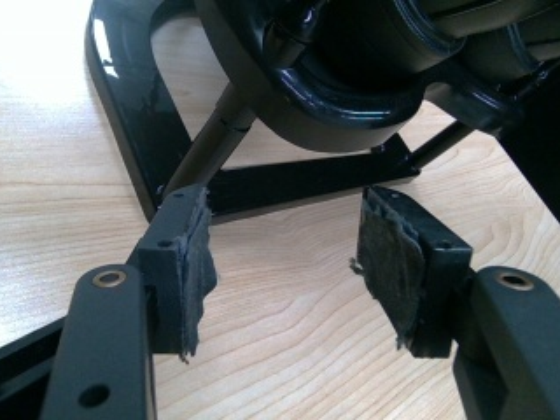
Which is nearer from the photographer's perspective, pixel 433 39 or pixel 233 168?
pixel 433 39

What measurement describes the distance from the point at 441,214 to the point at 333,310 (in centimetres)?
19.1

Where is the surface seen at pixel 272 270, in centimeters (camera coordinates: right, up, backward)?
(-0.5, -3.5, -21.8)

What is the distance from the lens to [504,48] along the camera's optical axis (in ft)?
0.70

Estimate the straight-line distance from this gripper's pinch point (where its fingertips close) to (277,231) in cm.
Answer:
12.5

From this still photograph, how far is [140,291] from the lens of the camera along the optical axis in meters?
0.07

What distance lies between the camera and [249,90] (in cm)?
12.8

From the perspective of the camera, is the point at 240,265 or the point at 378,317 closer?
the point at 240,265

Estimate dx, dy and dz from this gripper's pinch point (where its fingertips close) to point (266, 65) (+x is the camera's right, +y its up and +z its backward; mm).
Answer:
(-4, 49, -10)

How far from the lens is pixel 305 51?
0.404ft

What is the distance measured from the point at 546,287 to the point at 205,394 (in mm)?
138

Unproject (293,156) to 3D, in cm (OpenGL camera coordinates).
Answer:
(0.9, 4.0, -28.5)

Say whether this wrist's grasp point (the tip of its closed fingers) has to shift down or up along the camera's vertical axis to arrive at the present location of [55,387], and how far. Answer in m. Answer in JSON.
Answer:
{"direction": "down", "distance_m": 0.021}

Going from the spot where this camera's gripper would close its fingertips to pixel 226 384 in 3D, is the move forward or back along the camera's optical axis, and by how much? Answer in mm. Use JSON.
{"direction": "forward", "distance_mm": 58}

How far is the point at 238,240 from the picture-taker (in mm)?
215

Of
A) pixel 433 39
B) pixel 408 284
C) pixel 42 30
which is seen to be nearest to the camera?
pixel 408 284

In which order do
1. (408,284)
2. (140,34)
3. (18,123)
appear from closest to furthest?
(408,284) < (18,123) < (140,34)

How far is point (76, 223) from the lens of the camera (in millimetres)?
166

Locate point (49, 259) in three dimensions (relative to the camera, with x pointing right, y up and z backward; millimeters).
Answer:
(-97, -21, -152)

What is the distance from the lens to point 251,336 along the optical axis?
189 mm

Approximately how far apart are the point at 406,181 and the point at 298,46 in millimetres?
260

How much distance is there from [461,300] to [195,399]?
0.12 meters

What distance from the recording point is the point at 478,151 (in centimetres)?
51.7

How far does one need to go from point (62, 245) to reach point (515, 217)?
482 mm

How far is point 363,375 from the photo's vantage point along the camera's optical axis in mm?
218

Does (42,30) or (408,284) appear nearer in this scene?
(408,284)

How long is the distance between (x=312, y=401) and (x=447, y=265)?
142 millimetres
